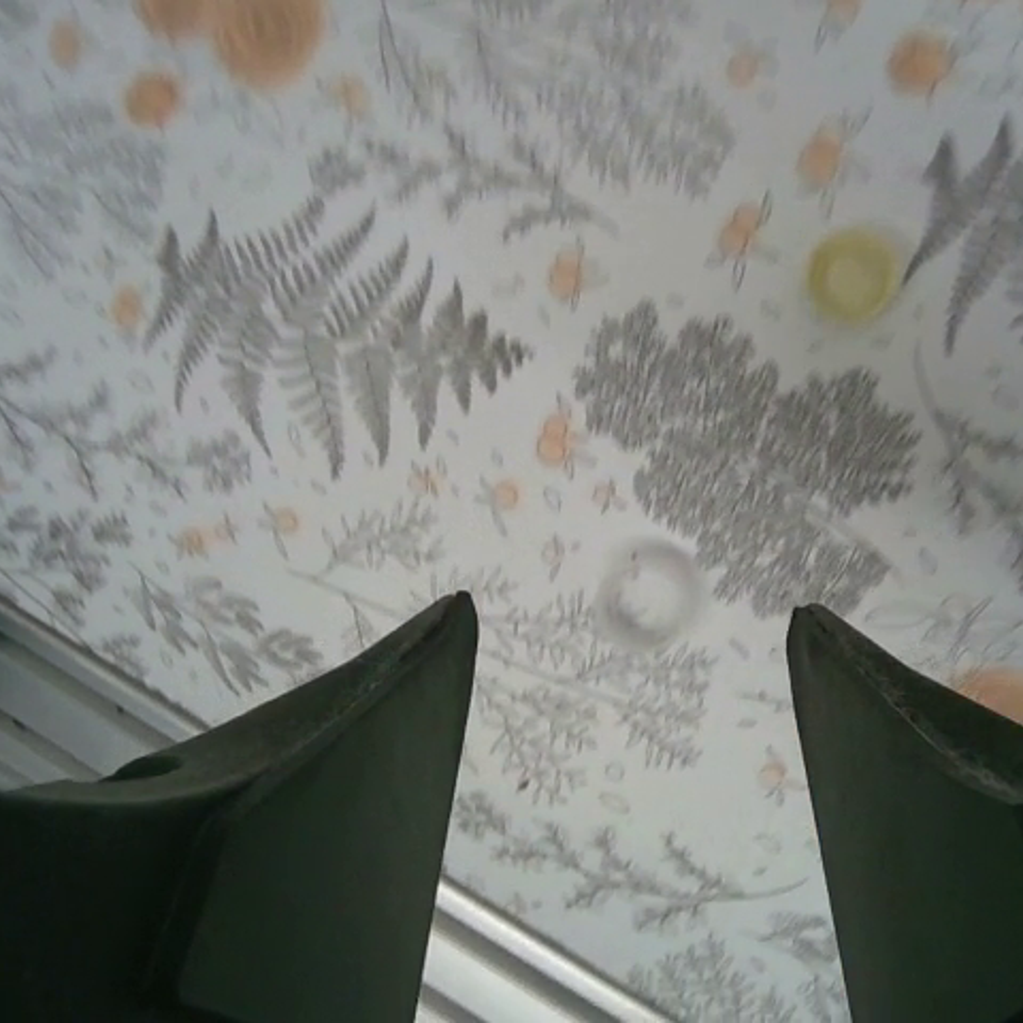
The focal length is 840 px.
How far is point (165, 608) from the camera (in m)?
0.333
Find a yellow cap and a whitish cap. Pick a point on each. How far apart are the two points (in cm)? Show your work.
Yellow cap: at (853, 275), depth ≈ 28.1 cm
Whitish cap: at (655, 587), depth ≈ 29.7 cm
Offset across the image ≈ 12.5 cm
Depth offset = 29.7 − 28.1 = 1.6 cm
Straight-line distance = √(offset across the image² + depth offset²) = √(12.5² + 1.6²) = 12.6 cm
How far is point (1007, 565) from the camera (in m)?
0.276
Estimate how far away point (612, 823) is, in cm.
30.3
